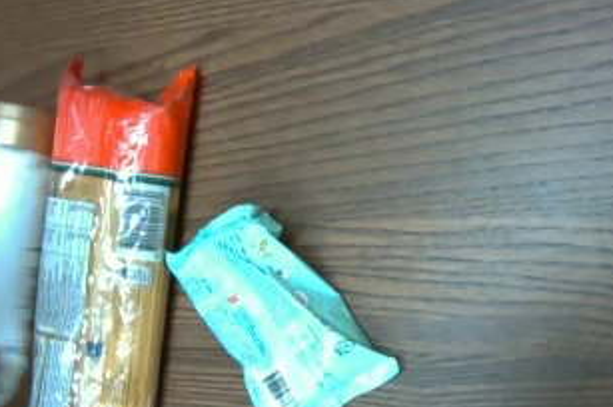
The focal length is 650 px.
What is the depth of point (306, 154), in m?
0.377
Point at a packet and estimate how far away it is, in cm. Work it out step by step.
Location: (278, 316)
Edges: (226, 346), (326, 284)
Apparent size = sqrt((326 - 226)^2 + (346 - 284)^2) = 118 px
True size: about 6.8 cm
Depth = focal length * true size / apparent size = 650 * 6.8 / 118 = 37.5 cm
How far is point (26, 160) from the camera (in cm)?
38.1
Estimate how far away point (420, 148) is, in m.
0.356
